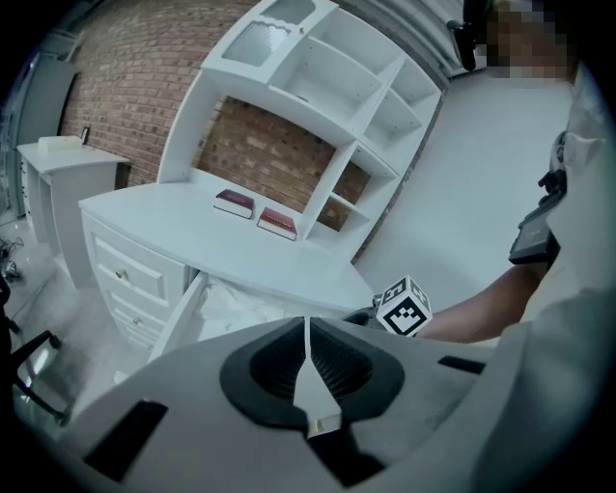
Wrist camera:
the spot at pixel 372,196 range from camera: 0.744 m
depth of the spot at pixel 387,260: 0.924 m
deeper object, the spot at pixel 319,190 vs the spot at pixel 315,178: the spot at pixel 315,178
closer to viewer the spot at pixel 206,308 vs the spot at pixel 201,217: the spot at pixel 206,308
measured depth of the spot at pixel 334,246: 0.814 m
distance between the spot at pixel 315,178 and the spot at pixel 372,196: 0.350 m
